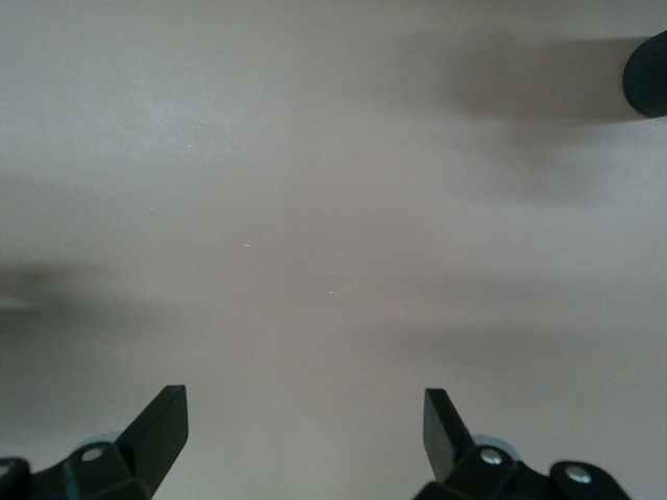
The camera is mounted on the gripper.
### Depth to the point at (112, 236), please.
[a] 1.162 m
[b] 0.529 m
b

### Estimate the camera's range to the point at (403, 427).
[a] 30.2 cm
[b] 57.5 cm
b

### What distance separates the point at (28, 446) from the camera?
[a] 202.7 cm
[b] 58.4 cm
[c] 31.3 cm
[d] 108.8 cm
b

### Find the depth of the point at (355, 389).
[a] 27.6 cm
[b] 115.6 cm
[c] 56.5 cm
c

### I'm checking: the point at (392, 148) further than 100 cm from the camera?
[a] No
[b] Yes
a

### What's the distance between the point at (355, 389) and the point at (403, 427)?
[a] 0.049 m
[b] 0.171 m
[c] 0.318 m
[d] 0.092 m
d

